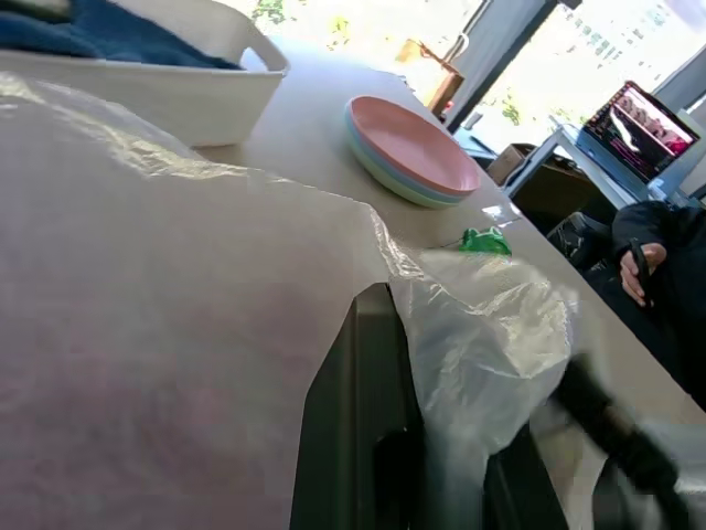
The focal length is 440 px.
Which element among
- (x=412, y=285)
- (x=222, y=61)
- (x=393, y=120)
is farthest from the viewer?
(x=393, y=120)

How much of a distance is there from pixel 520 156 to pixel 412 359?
1.59 meters

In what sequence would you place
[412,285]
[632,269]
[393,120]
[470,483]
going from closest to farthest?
1. [470,483]
2. [412,285]
3. [393,120]
4. [632,269]

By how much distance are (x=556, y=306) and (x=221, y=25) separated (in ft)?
1.55

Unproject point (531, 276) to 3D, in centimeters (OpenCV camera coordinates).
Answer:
(3.7, 0.2, 9.0)

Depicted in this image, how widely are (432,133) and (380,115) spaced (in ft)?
0.30

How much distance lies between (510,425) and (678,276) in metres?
1.01

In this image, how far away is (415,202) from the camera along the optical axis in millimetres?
530

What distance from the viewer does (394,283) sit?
0.288 feet

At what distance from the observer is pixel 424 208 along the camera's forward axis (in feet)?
1.76

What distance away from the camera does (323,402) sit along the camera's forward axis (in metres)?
0.06

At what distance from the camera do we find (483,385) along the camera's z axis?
0.199 ft

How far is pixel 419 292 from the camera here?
7.9 cm

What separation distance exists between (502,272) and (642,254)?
0.95 metres

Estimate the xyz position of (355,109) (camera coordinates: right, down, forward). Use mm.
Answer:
(5, -200, 550)

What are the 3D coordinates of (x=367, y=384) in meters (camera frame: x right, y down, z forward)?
(0.002, 0.017, 0.062)

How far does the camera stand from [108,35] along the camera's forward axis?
13.78 inches

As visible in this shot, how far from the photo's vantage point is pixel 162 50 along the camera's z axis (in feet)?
1.23

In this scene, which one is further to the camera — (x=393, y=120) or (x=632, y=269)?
(x=632, y=269)

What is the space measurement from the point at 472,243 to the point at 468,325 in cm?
39.9

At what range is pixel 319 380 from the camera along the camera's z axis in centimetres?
6.8

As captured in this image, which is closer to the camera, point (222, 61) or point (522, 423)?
point (522, 423)

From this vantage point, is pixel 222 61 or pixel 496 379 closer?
pixel 496 379
